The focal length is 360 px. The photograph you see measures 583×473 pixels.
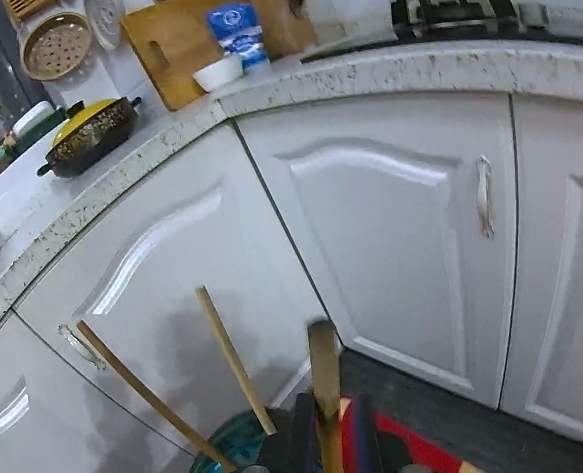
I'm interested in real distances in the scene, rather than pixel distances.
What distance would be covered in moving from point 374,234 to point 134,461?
23.89 inches

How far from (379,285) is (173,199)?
397 mm

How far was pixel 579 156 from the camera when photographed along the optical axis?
0.850 ft

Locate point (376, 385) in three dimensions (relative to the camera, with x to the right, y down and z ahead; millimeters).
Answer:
(215, 376, 828)

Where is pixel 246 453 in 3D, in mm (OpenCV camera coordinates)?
(-32, 137, 198)

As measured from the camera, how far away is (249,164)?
0.65 metres

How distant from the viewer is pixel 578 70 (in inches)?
7.86

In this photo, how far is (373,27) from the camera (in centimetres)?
86.5

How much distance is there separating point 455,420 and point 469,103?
0.68m

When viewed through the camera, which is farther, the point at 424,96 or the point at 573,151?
the point at 424,96

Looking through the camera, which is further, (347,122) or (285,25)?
(285,25)

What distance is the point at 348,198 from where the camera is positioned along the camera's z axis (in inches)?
21.64

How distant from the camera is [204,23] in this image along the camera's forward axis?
0.77m

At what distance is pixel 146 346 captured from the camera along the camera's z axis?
548 millimetres

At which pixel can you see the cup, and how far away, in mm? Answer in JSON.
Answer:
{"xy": [231, 443], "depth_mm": 195}

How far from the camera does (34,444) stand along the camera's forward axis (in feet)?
1.30

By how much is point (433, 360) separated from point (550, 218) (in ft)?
1.50

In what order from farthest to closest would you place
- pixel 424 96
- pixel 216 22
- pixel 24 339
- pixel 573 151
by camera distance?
pixel 216 22 → pixel 24 339 → pixel 424 96 → pixel 573 151
